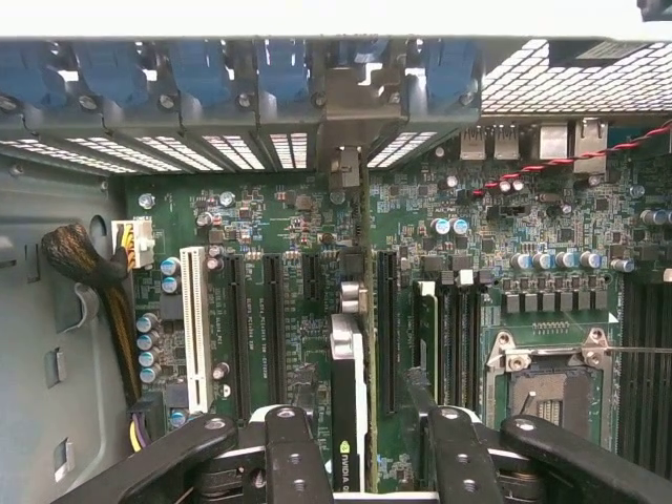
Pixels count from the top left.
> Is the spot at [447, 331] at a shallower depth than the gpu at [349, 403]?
nope
